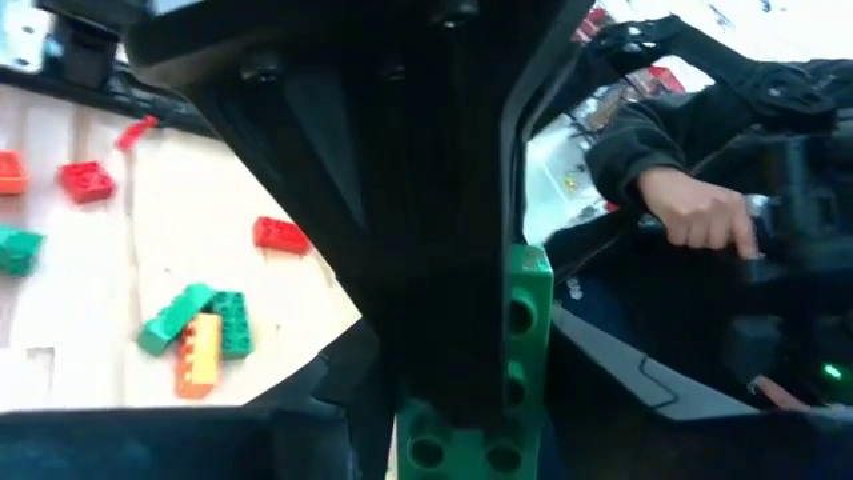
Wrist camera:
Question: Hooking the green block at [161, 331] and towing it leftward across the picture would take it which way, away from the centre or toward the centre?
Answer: away from the centre

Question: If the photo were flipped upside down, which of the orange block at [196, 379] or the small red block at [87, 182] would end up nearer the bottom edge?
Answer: the small red block

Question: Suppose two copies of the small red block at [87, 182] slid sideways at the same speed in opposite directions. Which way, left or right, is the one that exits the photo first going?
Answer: left

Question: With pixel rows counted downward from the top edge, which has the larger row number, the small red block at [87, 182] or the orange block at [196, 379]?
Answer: the orange block

